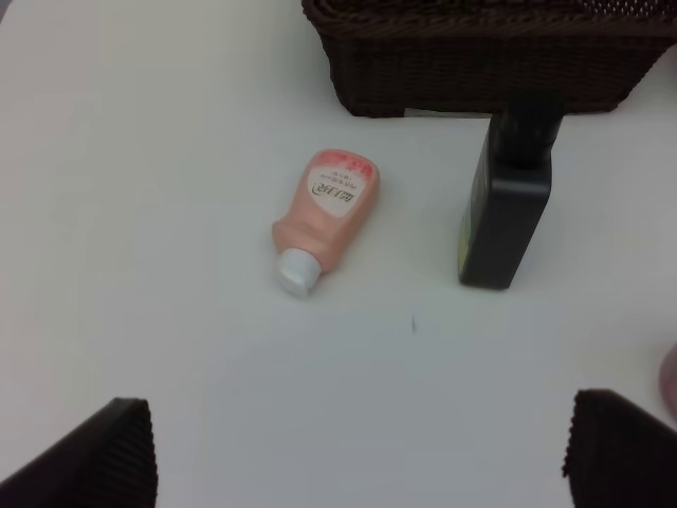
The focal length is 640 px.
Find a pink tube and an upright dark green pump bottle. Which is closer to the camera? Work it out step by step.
Pink tube: at (327, 217), depth ≈ 42.7 cm
Upright dark green pump bottle: at (506, 213), depth ≈ 36.0 cm
Comparison: 36.0 < 42.7
Closer to the camera: upright dark green pump bottle
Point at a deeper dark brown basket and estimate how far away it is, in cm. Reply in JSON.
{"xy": [486, 73], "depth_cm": 48.7}
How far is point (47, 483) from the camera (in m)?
0.089
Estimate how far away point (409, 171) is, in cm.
49.4
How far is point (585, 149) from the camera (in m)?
0.514
